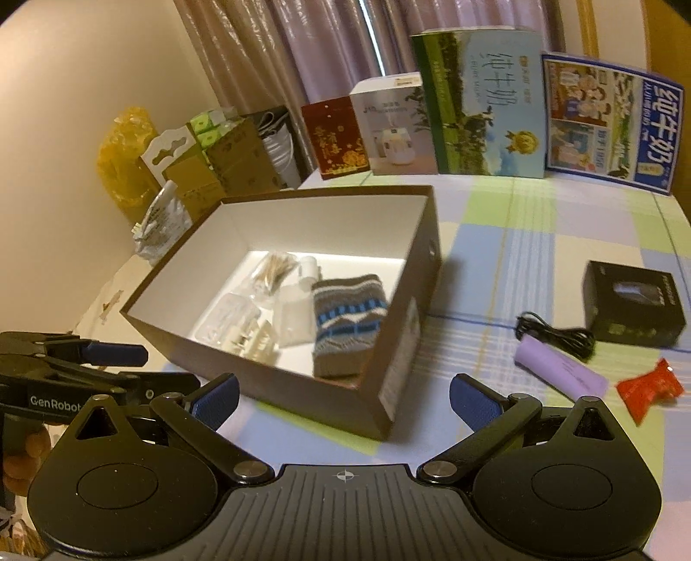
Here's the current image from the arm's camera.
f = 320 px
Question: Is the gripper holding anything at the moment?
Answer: No, its jaws are apart with nothing between them.

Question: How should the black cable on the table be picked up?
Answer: Grasp the whole coiled bundle gently so that it doesn't come loose or snag.

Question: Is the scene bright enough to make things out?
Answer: Yes, it's well lit.

Question: Check whether the distance from the camera to the open brown box at pixel (389, 354) is below 30 centimetres.
Answer: Yes.

